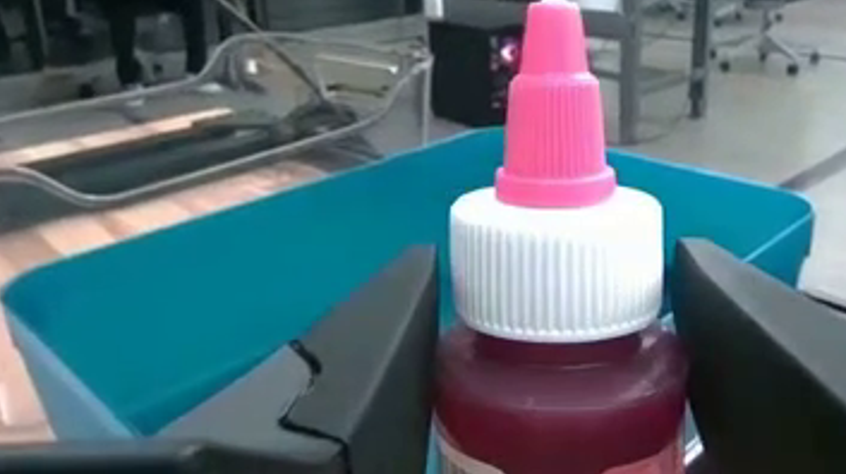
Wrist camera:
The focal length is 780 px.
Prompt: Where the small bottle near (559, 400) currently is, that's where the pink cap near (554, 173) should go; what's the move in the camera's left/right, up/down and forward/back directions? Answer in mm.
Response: 0 mm right, 26 mm down, 5 mm back

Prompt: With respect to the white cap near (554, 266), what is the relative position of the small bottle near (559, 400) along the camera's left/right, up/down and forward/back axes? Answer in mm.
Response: 1 mm right, 15 mm down, 0 mm back

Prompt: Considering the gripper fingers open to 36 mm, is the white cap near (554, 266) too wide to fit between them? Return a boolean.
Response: False

